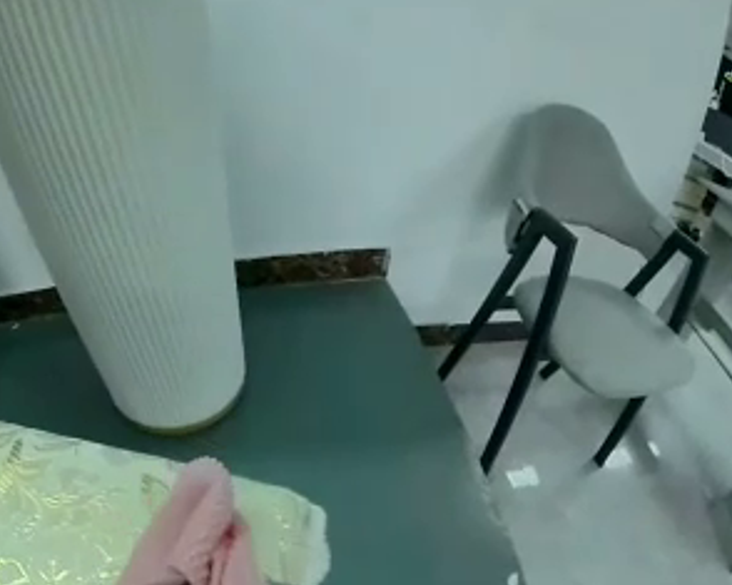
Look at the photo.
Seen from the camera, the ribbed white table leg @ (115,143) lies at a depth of 32.6 centimeters.
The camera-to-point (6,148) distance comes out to 29.0 centimeters.
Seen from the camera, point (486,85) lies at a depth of 90.9 centimeters.
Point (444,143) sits 96.0 centimeters from the camera.
